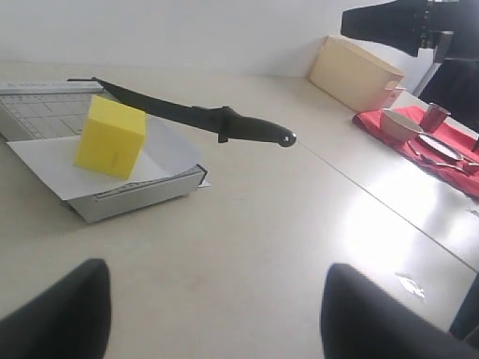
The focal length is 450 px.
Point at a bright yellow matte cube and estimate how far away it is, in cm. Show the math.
Location: (114, 132)
Endpoints: (101, 172), (123, 104)
Size in the image = sqrt((123 - 101)**2 + (172 - 104)**2) = 71 px
Physical size ~ 8.0 cm
Distance = focal length * physical size / size in the image = 450 * 8.0 / 71 = 50.7 cm
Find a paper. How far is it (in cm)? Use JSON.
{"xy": [167, 155], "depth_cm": 57.7}
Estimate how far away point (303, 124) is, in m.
1.04
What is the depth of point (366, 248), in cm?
68.4
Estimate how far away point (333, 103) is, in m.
1.32
